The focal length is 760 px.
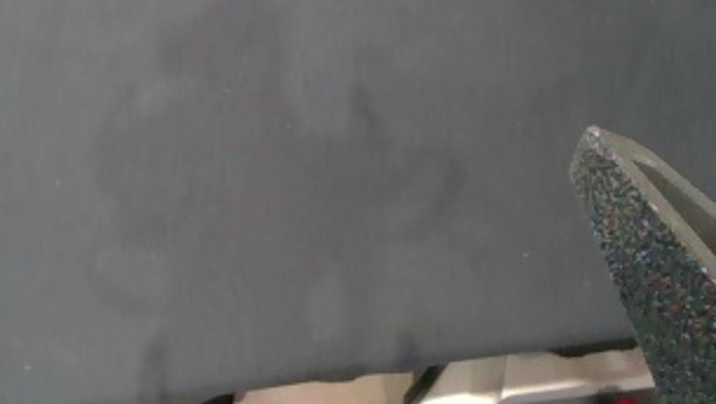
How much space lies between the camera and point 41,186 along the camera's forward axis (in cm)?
33.4

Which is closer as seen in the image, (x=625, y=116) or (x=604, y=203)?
(x=604, y=203)

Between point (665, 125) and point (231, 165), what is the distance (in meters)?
0.20

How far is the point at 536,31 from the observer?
1.228ft

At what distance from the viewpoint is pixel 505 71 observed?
0.37 m

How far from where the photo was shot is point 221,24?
359mm

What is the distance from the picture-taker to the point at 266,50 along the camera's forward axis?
35.9 cm

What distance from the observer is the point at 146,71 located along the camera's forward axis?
350 mm

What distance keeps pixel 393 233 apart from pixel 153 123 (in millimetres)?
121

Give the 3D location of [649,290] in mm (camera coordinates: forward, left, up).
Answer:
(114, -39, -12)

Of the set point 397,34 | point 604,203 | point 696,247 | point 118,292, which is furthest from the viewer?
point 397,34

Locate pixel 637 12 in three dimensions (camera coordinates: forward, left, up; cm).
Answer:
(38.2, -12.8, 8.9)

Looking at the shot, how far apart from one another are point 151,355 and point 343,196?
0.11 metres

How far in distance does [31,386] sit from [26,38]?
16.5 cm

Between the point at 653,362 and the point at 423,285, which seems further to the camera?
the point at 423,285

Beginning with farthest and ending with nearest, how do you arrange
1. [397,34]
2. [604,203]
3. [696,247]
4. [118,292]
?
[397,34], [118,292], [604,203], [696,247]

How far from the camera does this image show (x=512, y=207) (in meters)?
0.36

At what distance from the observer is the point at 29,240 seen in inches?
12.94

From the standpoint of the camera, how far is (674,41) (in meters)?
0.38

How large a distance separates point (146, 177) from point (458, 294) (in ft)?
0.49

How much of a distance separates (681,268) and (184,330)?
0.26 m

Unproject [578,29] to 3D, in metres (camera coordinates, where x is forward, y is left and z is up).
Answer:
(0.377, -0.100, 0.081)

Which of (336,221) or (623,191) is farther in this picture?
(336,221)
